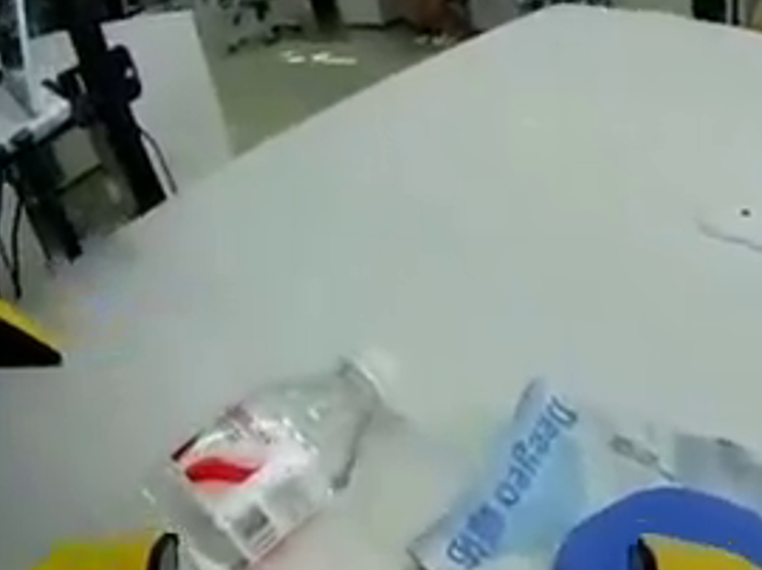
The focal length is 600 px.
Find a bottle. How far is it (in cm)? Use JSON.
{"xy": [266, 450], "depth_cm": 23.5}
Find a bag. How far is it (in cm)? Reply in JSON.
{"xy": [599, 557], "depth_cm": 21.2}
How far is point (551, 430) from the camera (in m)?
0.257
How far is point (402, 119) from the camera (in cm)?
62.3
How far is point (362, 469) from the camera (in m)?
0.284
